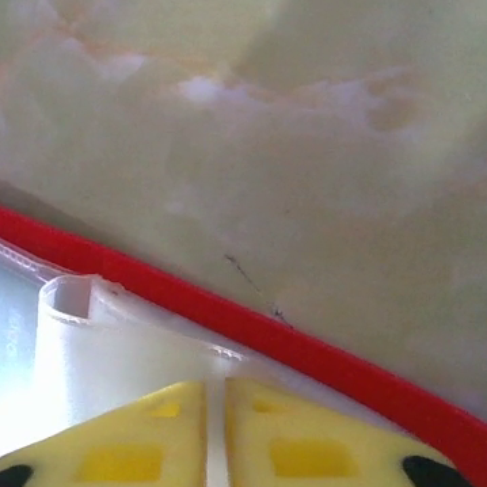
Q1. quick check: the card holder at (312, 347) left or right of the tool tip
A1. Right.

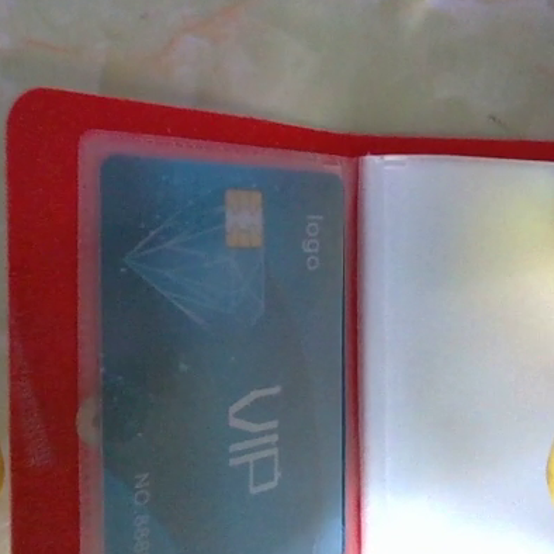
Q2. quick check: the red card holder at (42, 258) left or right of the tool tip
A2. Left.

